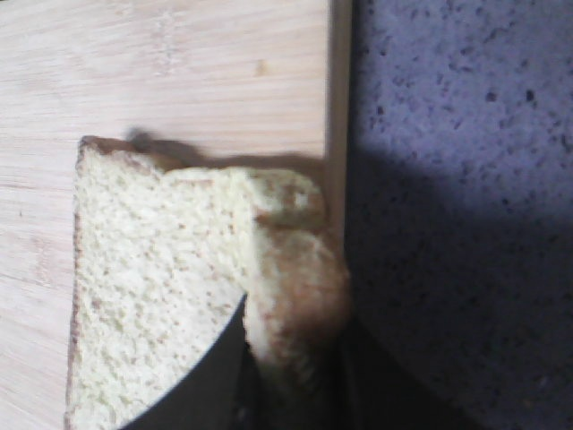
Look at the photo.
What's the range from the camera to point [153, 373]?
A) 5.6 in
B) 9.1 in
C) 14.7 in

A

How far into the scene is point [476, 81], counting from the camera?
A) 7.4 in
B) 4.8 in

B

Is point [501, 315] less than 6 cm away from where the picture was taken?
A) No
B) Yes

A

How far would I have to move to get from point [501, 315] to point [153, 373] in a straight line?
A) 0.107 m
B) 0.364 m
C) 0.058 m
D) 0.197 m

A

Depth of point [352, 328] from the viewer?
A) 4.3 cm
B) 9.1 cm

B

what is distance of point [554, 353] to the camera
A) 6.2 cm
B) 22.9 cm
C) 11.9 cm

C

